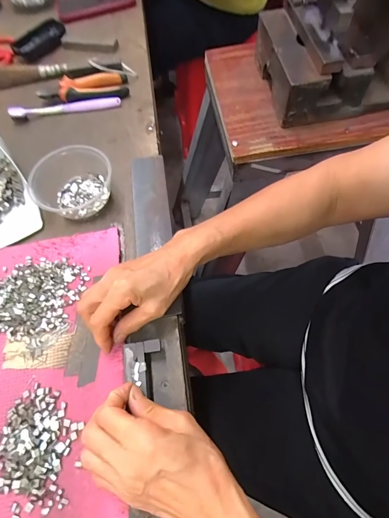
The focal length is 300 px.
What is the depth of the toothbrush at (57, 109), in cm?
51.7
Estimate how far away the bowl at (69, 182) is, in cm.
41.5
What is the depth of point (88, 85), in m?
0.51
